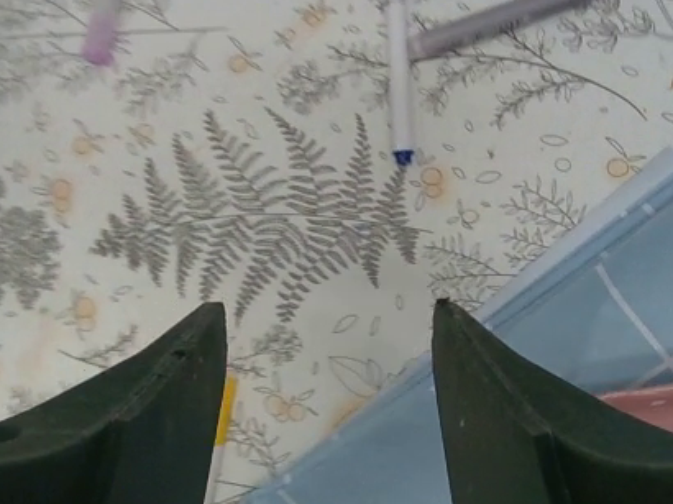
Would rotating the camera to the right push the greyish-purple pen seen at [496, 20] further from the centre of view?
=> no
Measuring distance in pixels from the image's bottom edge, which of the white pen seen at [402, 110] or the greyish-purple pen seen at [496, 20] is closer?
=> the white pen
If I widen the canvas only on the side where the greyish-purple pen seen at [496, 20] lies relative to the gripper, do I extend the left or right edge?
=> right
